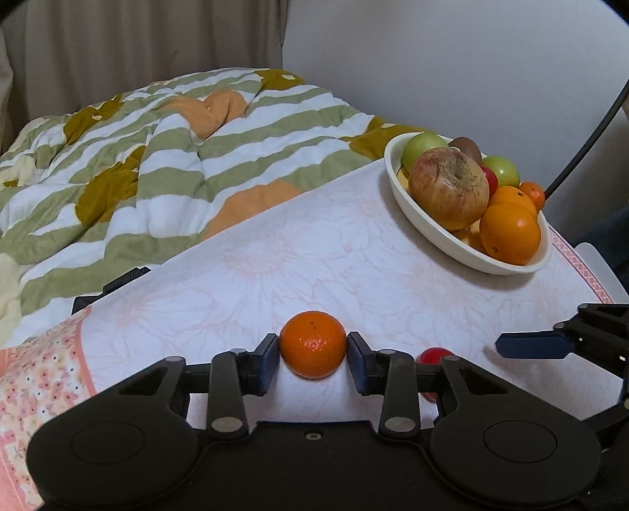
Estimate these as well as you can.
| the point at x=498, y=94 depth from viewpoint | 55.0 centimetres |
| depth at the point at x=89, y=160 | 50.2 centimetres |
| camera-nearest of the point at x=352, y=350 and the point at x=467, y=100 | the point at x=352, y=350 |
